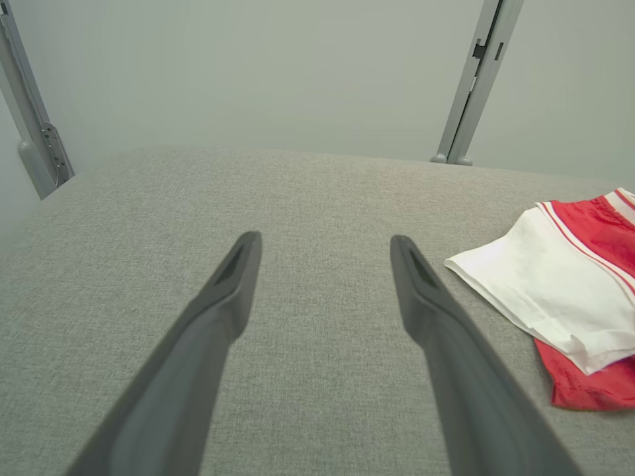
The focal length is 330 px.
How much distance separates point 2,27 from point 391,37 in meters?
0.815

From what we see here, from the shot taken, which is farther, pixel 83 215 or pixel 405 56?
pixel 405 56

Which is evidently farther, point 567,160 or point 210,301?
point 567,160

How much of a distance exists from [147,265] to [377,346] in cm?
18.5

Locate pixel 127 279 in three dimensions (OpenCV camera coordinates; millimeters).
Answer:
(-144, 31, 243)

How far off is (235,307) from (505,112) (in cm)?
86.8

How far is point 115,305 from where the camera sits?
22.4 cm

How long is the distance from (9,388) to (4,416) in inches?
0.64

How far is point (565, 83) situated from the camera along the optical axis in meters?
0.701

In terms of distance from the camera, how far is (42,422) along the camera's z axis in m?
0.167

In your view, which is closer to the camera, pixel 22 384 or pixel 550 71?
pixel 22 384

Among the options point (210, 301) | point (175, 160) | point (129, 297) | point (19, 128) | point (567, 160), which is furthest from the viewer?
point (567, 160)

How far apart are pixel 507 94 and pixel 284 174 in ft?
2.066

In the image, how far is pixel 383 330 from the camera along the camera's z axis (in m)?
0.223

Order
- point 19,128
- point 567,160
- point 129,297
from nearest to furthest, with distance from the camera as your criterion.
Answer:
1. point 129,297
2. point 19,128
3. point 567,160

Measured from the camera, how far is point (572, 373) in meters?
0.198

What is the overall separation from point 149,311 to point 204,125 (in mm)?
663

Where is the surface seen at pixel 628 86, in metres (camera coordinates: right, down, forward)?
(0.704, -0.344, 0.697)

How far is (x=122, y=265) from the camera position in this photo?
0.834ft

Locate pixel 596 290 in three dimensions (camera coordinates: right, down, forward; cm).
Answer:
(19.9, 3.8, 22.8)

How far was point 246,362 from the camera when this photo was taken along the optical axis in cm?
20.0

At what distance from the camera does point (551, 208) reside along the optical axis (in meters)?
0.302

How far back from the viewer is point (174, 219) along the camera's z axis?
0.994 ft
